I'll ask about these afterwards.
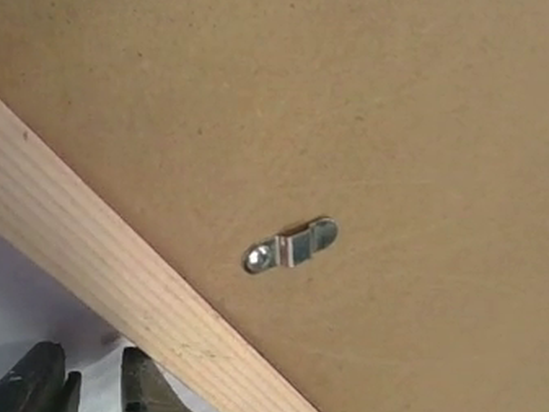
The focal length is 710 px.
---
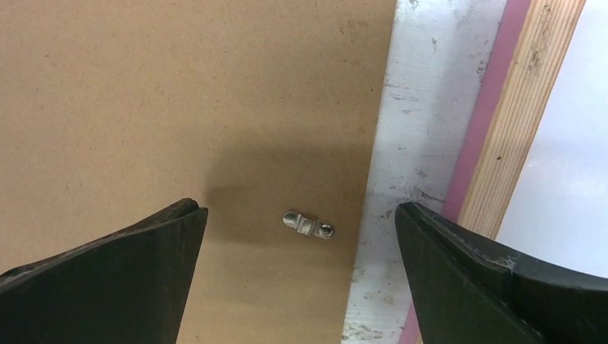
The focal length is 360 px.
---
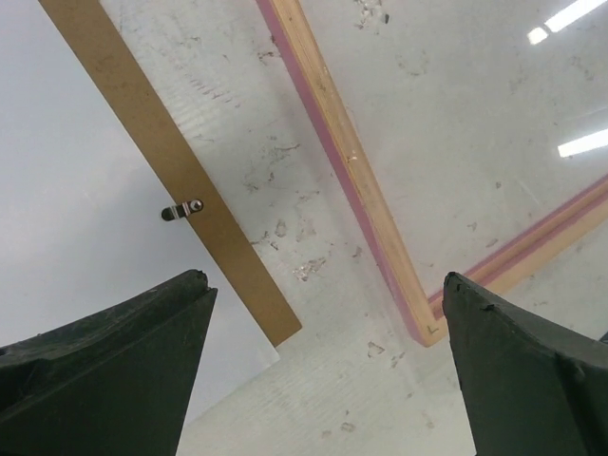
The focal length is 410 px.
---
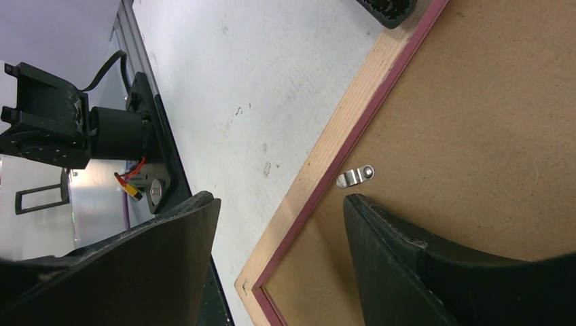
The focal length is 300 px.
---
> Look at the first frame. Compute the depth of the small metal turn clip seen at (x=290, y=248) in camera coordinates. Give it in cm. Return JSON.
{"answer_cm": 16.8}
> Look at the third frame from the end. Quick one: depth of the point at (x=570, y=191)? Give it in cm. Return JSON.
{"answer_cm": 13.7}
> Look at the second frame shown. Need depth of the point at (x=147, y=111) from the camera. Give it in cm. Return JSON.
{"answer_cm": 15.1}
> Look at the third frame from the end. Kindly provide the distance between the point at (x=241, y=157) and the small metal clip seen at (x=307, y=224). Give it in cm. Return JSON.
{"answer_cm": 4.1}
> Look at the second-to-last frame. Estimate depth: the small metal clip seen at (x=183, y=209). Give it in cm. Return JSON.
{"answer_cm": 23.6}
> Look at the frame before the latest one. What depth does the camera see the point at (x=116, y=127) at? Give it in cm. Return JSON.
{"answer_cm": 22.3}
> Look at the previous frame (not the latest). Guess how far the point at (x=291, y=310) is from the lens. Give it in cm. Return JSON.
{"answer_cm": 26.5}
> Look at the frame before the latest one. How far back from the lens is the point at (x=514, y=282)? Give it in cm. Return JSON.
{"answer_cm": 31.6}
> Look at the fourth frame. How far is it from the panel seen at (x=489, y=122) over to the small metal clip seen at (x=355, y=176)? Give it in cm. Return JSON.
{"answer_cm": 6.3}
